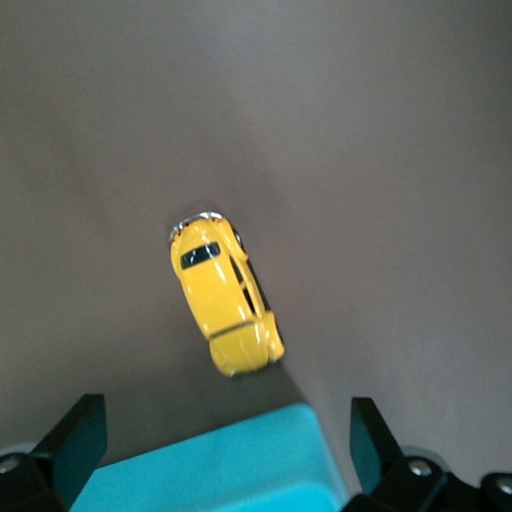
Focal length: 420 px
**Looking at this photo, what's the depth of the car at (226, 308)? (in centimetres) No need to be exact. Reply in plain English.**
The car at (226, 308) appears at a camera distance of 25 centimetres.

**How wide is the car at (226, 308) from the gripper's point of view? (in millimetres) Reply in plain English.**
The car at (226, 308) is approximately 45 millimetres in width.

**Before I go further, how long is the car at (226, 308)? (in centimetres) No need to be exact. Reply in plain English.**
Tip to tip, the car at (226, 308) measures about 11 centimetres.

